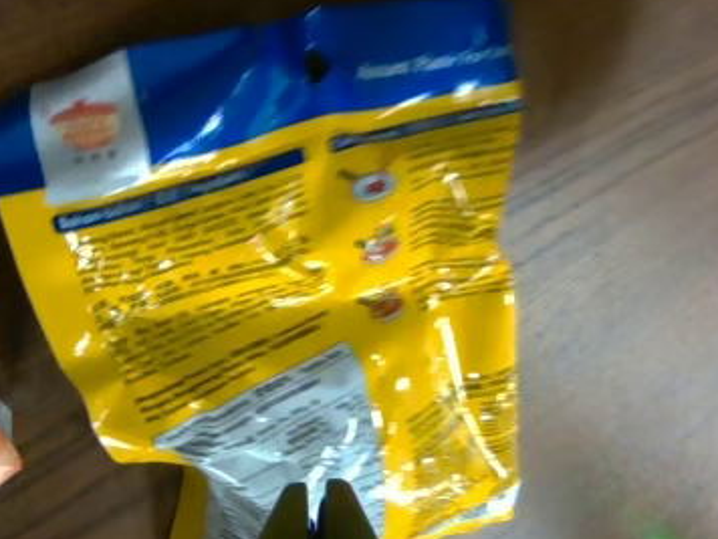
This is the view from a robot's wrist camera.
### The spot at pixel <545, 491> is it farther from camera than the spot at pixel <267, 263>?
yes

### From where this photo was taken, how far away is the spot at pixel <85, 453>? A rough figure will do.
15 centimetres

### How far does the camera sit from the spot at pixel <71, 186>? A rough figure will do.
11 centimetres

### Between the spot at pixel <472, 285> and the spot at pixel <333, 386>, what's closest to the camera?
the spot at pixel <333, 386>

